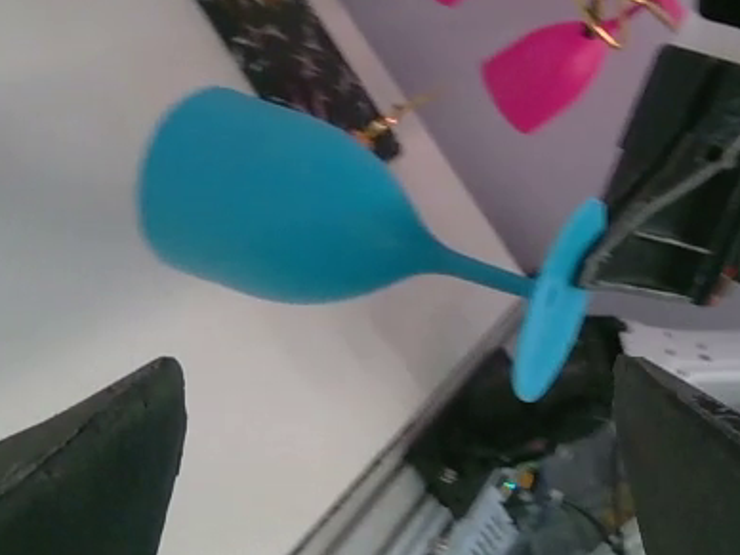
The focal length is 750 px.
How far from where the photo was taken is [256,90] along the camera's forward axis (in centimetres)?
65.3

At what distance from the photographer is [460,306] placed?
727 millimetres

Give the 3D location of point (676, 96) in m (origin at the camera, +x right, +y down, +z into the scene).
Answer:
(0.129, -0.076, 0.306)

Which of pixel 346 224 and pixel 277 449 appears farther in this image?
pixel 277 449

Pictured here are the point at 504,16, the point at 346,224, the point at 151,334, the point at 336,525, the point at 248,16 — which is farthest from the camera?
the point at 504,16

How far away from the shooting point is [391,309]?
2.114 ft

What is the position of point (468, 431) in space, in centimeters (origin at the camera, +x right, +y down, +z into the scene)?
(8.2, 12.8, 61.3)

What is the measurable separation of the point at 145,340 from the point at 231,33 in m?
0.316

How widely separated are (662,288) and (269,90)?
0.432 metres

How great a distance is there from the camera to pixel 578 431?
55.6cm

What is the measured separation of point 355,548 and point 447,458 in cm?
12.6

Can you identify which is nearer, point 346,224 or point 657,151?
point 346,224

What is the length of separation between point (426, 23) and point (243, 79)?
30.0cm

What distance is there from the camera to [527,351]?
0.236 metres

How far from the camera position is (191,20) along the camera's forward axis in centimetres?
63.8

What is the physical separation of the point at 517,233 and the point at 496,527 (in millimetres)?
402

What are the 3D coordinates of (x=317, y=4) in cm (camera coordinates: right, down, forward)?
(-5.6, -29.7, 81.3)

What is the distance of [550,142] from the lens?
0.848 metres

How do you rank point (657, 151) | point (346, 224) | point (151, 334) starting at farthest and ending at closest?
point (151, 334)
point (657, 151)
point (346, 224)

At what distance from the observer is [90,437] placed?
0.344 ft

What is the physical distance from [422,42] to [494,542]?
0.563 metres

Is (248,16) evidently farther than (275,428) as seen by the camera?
Yes

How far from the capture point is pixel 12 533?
0.277 ft
